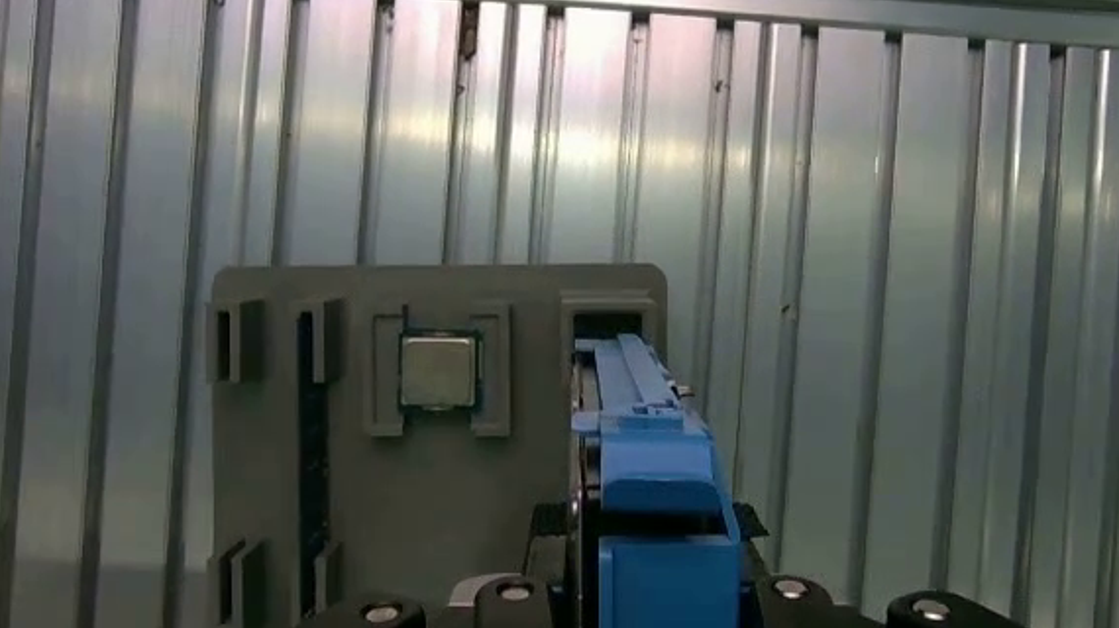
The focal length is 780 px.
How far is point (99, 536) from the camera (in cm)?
36.2
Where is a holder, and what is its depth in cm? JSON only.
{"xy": [258, 305], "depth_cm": 34.6}
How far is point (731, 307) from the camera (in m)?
0.36
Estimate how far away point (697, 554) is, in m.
0.12
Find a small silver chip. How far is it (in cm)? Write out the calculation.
Location: (436, 371)
Edges: (401, 371), (476, 371)
Size in pixels = 476 - 401 = 75 px
True size ≈ 3.3 cm
Depth = focal length · true size / size in pixels = 780 · 3.3 / 75 = 34.3 cm
